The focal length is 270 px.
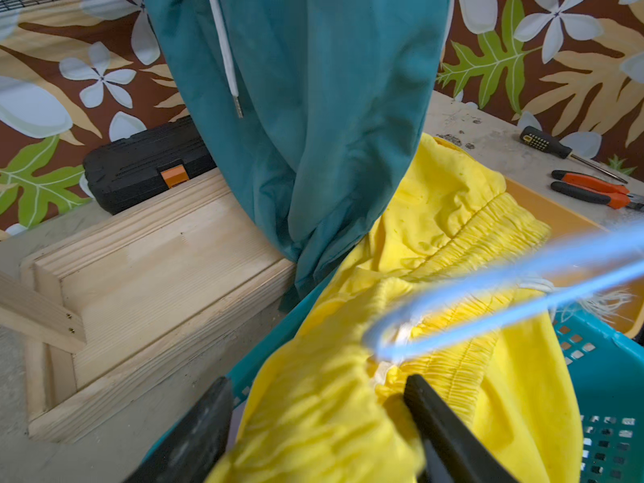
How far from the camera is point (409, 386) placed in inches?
3.64

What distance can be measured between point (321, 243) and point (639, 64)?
2.106 feet

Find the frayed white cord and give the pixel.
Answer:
(605,299)

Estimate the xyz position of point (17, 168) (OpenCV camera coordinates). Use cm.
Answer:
(-49.8, -11.3, 44.0)

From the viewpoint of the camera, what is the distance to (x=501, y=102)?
2.162ft

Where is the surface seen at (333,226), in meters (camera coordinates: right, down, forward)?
(0.012, -0.014, 0.270)

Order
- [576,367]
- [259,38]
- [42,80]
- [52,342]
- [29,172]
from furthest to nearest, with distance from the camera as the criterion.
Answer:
[29,172] → [42,80] → [52,342] → [576,367] → [259,38]

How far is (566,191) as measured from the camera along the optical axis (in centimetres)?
47.1

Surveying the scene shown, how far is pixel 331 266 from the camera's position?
30.1cm

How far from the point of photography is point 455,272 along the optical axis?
0.222m

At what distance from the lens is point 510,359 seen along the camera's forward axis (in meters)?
0.239

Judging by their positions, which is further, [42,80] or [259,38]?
[42,80]

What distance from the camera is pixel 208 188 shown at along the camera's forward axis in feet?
1.518

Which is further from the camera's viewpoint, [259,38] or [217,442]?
[259,38]

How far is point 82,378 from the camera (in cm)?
31.8

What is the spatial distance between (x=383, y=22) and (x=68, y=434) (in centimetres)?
41.9

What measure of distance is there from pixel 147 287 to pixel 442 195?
0.399 m

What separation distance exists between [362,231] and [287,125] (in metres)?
0.103
